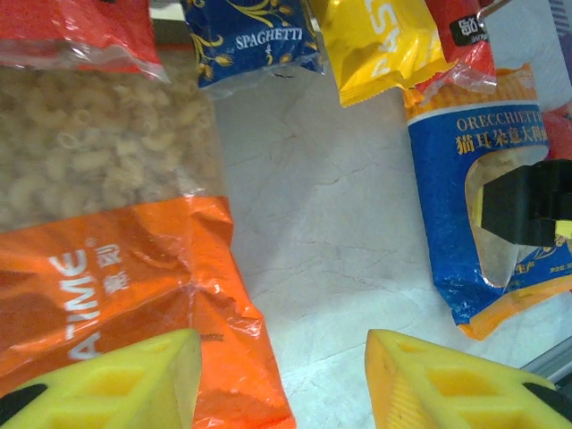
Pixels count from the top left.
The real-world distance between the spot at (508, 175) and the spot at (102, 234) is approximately 28.9 centimeters.
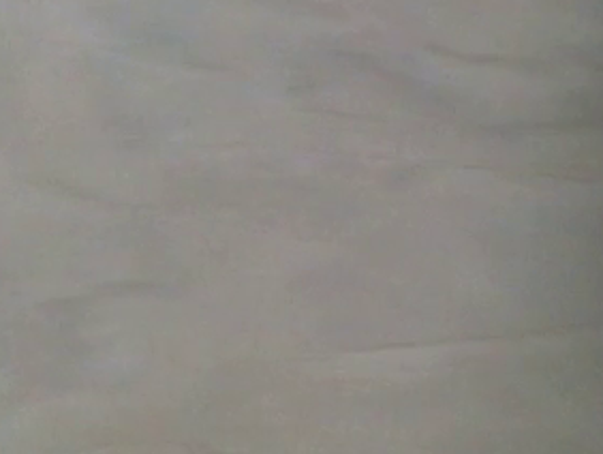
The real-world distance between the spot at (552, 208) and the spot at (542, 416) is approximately 5.6 centimeters.
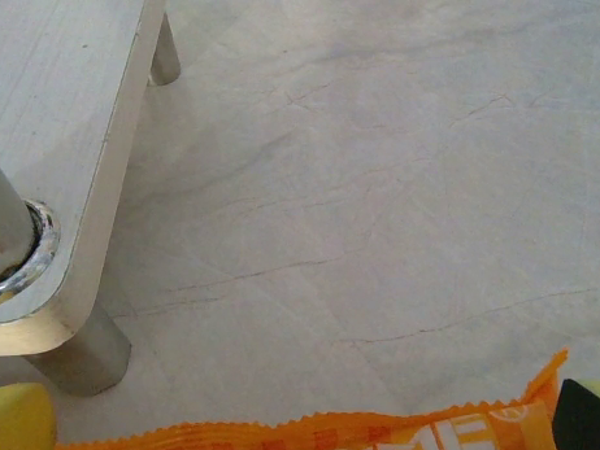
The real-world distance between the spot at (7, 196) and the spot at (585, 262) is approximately 17.7 centimeters.
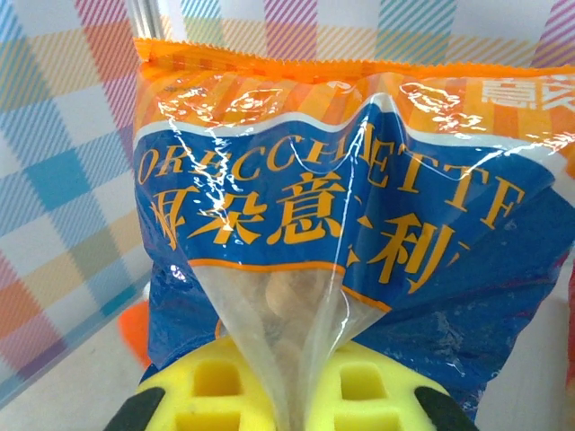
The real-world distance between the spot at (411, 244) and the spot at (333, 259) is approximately 2.4 centimeters.
